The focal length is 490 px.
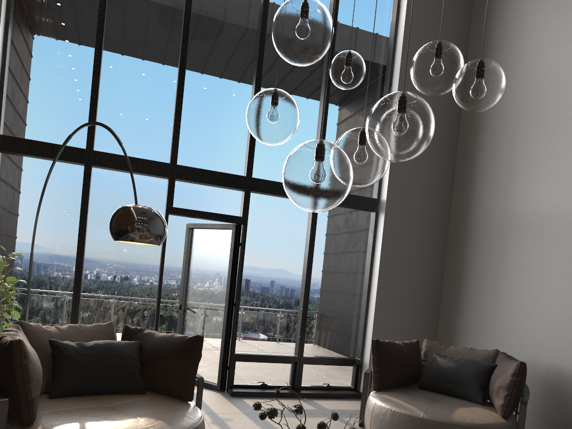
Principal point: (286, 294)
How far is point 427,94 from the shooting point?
212cm

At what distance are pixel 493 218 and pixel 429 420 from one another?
2.78 m

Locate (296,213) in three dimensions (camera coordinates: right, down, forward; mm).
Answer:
(133, -979, 5950)

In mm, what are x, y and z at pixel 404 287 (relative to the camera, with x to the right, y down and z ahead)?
(1495, -78, 6188)

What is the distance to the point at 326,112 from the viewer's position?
589 cm

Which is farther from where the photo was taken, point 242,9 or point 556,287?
point 242,9

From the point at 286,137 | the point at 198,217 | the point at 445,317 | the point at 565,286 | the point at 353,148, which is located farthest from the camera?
the point at 445,317

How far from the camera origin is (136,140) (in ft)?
17.4

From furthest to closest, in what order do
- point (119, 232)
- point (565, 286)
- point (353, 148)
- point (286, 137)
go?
1. point (565, 286)
2. point (119, 232)
3. point (286, 137)
4. point (353, 148)

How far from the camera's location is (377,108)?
1668mm

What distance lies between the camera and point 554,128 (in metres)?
4.91

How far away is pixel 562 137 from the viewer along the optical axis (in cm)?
480

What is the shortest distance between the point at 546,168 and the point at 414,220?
1.62 meters

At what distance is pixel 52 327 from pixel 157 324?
5.75 feet

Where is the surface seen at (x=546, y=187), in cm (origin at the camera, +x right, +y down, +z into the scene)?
(263, -108, 494)

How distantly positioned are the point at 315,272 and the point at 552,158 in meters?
2.81

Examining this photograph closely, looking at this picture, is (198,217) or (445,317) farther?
(445,317)

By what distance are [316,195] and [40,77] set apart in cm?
468

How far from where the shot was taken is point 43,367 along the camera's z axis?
11.3ft

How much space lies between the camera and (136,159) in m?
5.21

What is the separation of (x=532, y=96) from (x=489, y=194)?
3.56 ft

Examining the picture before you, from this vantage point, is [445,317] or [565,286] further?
[445,317]

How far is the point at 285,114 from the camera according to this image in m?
2.07
